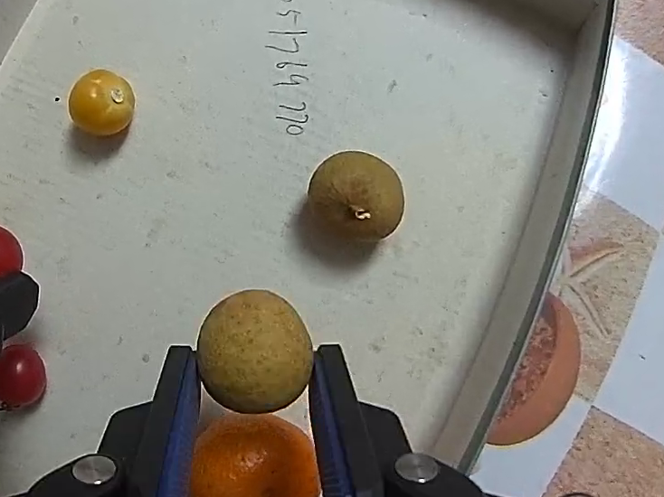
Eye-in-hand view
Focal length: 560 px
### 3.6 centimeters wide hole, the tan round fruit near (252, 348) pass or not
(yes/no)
yes

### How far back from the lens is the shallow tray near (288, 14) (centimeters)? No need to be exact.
approx. 19 centimeters

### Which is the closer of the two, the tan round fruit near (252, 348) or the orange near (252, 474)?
the tan round fruit

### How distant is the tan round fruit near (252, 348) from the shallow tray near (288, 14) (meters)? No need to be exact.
approx. 0.13 meters

